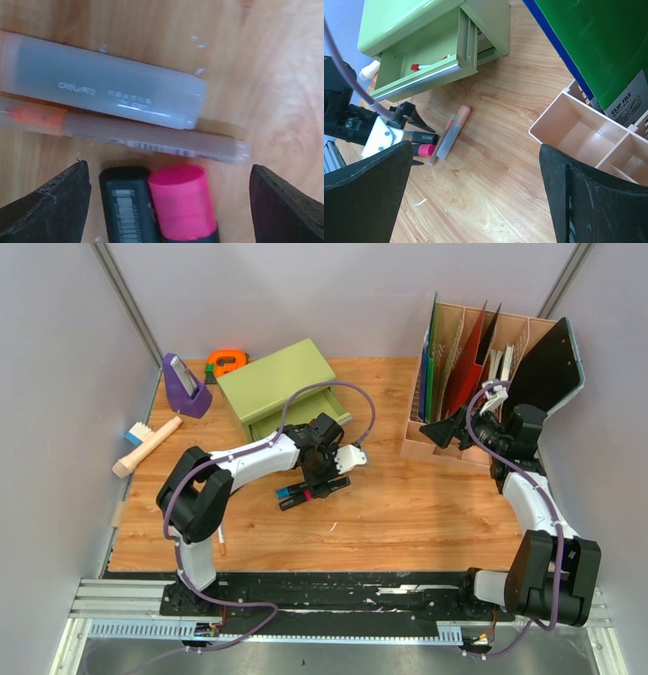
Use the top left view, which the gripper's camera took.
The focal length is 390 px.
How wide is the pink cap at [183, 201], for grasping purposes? ~2.5 cm
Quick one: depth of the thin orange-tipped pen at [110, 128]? ~16.3 cm
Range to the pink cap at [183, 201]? ~17.0 cm
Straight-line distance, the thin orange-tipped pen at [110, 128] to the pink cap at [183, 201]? ~4.6 cm
